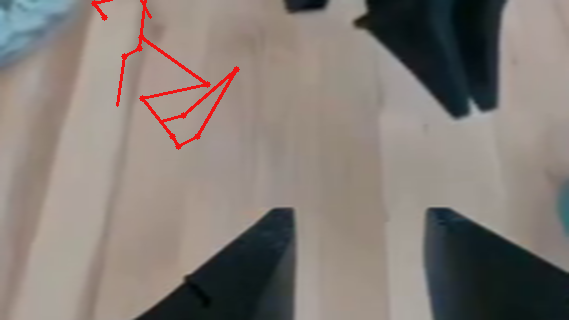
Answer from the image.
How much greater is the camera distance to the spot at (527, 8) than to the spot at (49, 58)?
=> 0.083 m more distance.
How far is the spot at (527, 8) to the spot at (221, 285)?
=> That's roughly 0.549 m.
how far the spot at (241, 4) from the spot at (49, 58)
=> Estimated: 0.162 m.
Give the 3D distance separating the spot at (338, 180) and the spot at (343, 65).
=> Around 0.106 m.
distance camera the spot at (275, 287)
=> I'd say 0.077 m.
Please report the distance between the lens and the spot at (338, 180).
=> Somewhere near 0.438 m.
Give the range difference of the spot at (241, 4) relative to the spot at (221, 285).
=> It's 0.435 m deeper.
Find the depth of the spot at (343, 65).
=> About 0.489 m from the camera.
